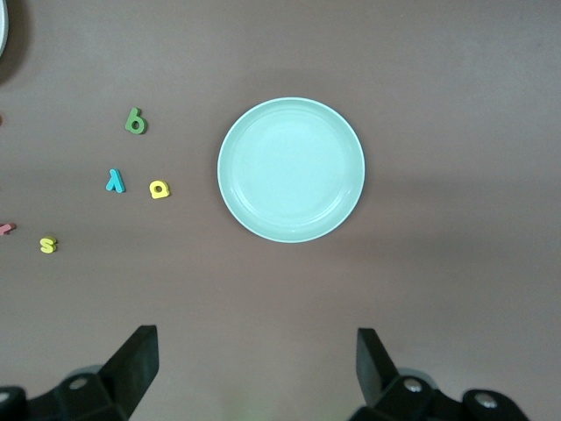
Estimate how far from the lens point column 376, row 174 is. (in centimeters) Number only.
48.1
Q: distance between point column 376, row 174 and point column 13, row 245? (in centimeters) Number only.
56.5
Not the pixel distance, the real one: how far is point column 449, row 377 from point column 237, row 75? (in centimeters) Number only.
59.4
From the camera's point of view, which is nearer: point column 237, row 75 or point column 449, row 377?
point column 237, row 75
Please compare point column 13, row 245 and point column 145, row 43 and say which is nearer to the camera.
point column 145, row 43
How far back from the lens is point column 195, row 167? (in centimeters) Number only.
48.3
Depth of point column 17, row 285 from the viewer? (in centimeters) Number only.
54.6
